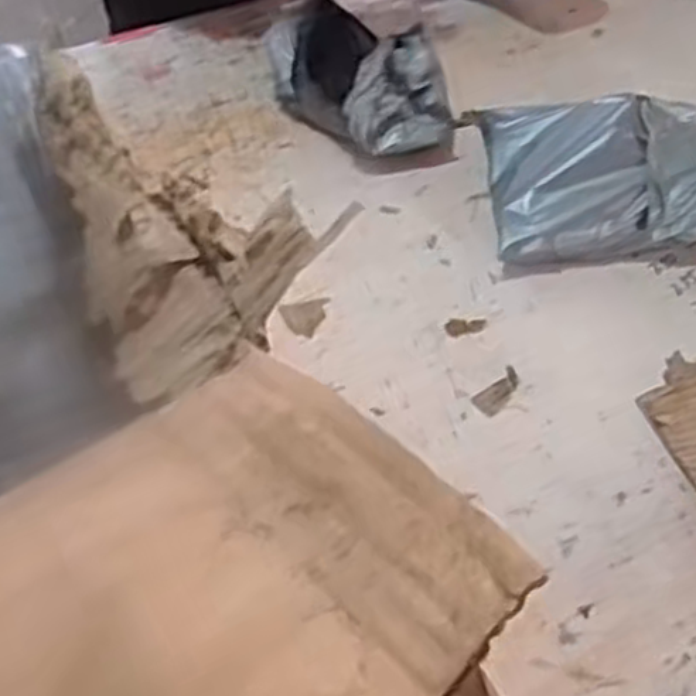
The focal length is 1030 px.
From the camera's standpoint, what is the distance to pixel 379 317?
998 millimetres

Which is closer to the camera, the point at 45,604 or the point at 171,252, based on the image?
the point at 45,604

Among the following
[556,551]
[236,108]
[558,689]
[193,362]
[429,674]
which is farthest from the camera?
[236,108]

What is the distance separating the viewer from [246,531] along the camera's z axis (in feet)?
0.94

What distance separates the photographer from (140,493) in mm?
306

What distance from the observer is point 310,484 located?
29.3 cm

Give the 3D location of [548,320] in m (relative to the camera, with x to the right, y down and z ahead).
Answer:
(0.196, -0.027, 0.995)

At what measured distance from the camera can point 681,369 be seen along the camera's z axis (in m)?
0.95

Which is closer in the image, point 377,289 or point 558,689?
point 558,689

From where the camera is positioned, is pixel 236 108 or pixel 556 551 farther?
pixel 236 108

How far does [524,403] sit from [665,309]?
194 millimetres

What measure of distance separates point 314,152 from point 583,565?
564 millimetres

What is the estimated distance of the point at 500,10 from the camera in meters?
1.38

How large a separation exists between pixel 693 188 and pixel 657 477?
325mm

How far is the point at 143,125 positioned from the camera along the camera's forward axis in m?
1.17

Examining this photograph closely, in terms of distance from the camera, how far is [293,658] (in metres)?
0.25

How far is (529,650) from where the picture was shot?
30.61 inches

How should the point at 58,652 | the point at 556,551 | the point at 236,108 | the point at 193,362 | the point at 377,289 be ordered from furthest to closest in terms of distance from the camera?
1. the point at 236,108
2. the point at 377,289
3. the point at 556,551
4. the point at 193,362
5. the point at 58,652

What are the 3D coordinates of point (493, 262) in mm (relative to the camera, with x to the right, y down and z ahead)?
(148, -87, 1036)

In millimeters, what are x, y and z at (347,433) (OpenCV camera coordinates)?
(0, 24, 301)

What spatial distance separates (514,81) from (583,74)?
0.296ft

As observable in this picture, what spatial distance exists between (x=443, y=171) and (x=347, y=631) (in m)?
0.93

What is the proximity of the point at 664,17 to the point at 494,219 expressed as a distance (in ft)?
1.78
